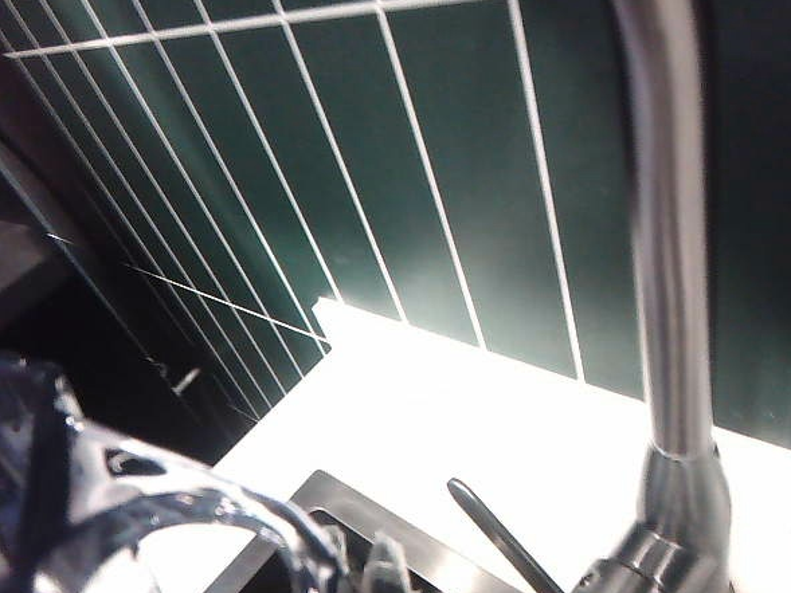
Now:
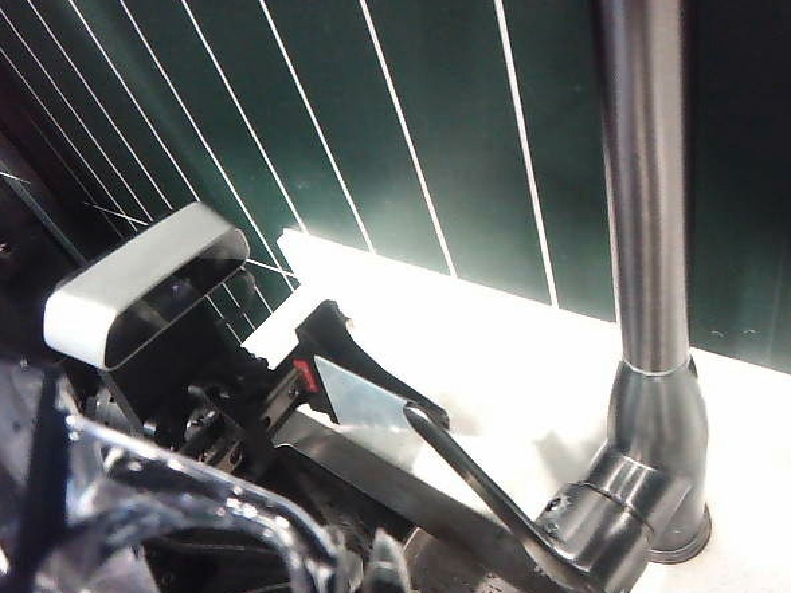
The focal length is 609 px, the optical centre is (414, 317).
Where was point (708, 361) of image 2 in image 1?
[729, 439]
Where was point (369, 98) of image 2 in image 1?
[411, 188]
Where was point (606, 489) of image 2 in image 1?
[636, 565]
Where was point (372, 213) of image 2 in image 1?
[406, 287]
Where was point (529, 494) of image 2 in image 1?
[557, 565]
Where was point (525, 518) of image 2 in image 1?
[560, 592]
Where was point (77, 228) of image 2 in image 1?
[115, 286]
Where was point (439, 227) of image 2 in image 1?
[471, 303]
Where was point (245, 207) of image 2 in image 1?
[282, 273]
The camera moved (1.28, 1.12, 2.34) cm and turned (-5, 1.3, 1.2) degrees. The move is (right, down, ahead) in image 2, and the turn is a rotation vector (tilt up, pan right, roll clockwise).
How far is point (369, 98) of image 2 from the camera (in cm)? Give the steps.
In image 1: (411, 188)
Lens distortion: small
Without the rotation = (411, 188) rotated by (5, -1.3, -1.2) degrees = (394, 131)
Shift in y = 131 − 98 = 33 px
Pixels from centre = 131 − 317 = -186 px
Depth = (focal length × move down − pixels from centre × move ahead) / shift = (609 × 1.12 − (-186) × 2.34) / 33 = (682.08 − (-435.24)) / 33 = 1117.32 / 33 = 33.9 cm
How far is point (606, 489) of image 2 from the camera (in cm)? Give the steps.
In image 1: (636, 565)
Lens distortion: small
Without the rotation = (636, 565) rotated by (5, -1.3, -1.2) degrees = (618, 499)
Shift in x = 618 − 606 = 12 px
Pixels from centre = 618 − 414 = 204 px
Depth = (focal length × move right − pixels from centre × move ahead) / shift = (609 × 1.28 − 204 × 2.34) / 12 = (779.52 − 477.36) / 12 = 302.16 / 12 = 25.2 cm
